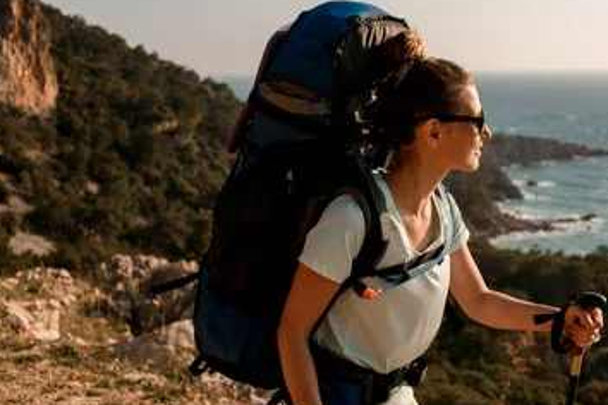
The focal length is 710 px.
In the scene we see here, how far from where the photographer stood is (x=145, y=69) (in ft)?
152

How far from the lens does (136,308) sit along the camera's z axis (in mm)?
9796

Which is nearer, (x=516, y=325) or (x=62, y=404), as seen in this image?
(x=516, y=325)

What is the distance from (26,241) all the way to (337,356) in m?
24.1

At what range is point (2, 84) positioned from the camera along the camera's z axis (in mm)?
33104

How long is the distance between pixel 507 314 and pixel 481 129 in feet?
2.22

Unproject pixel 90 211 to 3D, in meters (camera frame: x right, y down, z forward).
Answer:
(-8.12, 0.37, 27.82)

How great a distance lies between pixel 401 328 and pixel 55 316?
698 cm

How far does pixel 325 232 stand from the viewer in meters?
1.70

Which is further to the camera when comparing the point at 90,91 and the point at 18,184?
the point at 90,91

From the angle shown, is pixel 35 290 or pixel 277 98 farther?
pixel 35 290

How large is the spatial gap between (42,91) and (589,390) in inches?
1111

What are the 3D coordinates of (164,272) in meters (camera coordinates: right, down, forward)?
(-2.59, 1.30, 13.45)

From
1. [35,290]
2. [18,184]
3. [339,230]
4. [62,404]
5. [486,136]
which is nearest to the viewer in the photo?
[339,230]

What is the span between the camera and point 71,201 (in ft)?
92.0

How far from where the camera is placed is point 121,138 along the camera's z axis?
35.7 meters

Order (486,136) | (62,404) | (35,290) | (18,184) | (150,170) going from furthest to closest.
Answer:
(150,170)
(18,184)
(35,290)
(62,404)
(486,136)

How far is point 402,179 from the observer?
78.1 inches

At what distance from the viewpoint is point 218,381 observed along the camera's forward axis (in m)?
6.25

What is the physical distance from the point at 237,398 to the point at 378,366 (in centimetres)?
430

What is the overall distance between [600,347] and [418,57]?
83.2 feet

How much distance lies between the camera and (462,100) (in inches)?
74.4

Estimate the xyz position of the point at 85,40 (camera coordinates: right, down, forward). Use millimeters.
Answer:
(-14080, -10492, 47506)
